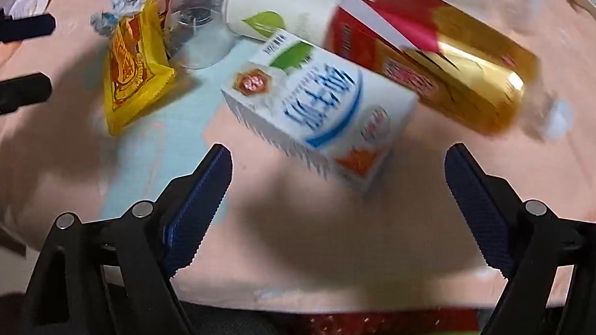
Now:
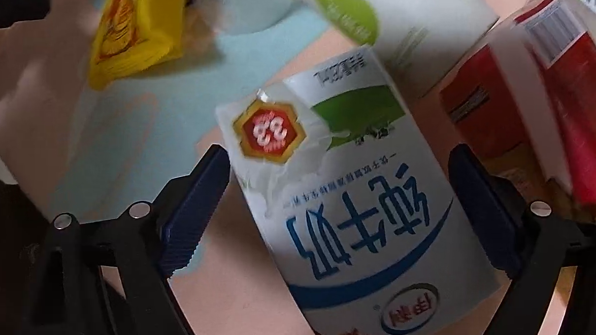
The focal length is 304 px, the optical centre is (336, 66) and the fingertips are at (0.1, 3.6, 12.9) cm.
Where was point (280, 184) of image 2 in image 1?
[272, 100]
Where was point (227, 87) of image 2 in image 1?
[210, 95]
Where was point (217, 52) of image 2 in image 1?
[195, 81]
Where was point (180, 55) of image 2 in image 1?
[174, 85]
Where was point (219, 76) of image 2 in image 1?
[202, 92]
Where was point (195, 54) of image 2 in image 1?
[181, 87]
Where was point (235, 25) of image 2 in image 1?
[202, 63]
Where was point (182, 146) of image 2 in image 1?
[192, 139]
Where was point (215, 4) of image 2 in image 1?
[186, 53]
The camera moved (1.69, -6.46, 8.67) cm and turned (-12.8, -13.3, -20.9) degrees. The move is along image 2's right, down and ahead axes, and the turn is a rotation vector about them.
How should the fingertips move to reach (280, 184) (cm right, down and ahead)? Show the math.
Same point in image 1: (272, 100)
Lens distortion: small
With the camera's turn undone = (272, 100) rotated by (12.8, 13.3, 20.9) degrees = (347, 21)
Parallax in y = 21 − 184 = -163 px
Pixels from centre = 21 − 66 = -45 px
Depth = (focal length × move down − pixels from centre × move ahead) / parallax = (304 × (-6.46) − (-45) × 8.67) / (-163) = (-1963.84 − (-390.15)) / (-163) = -1573.69 / (-163) = 9.7 cm
Right of the camera ≈ -1.9 cm
Down from the camera ≈ 4.0 cm
From the fingertips = (right, down, depth) − fingertips = (-1.9, 4.0, 9.7) − (0.1, 3.6, 12.9) = (-2.0, 0.4, -3.2) cm
If I closed now, would that point be between the fingertips? maybe
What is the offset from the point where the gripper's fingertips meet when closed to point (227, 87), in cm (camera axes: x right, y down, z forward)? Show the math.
Same point in image 1: (210, 95)
Lens distortion: small
With the camera's turn undone = (210, 95) rotated by (12.8, 13.3, 20.9) degrees = (294, -4)
Parallax in y = -4 − 87 = -91 px
Pixels from centre = -4 − 66 = -70 px
Depth = (focal length × move down − pixels from centre × move ahead) / parallax = (304 × (-6.46) − (-70) × 8.67) / (-91) = (-1963.84 − (-606.9)) / (-91) = -1356.94 / (-91) = 14.9 cm
Right of the camera ≈ -5.5 cm
Down from the camera ≈ 1.1 cm
From the fingertips = (right, down, depth) − fingertips = (-5.5, 1.1, 14.9) − (0.1, 3.6, 12.9) = (-5.6, -2.5, 2.0) cm
If I closed now, would that point be between the fingertips? no
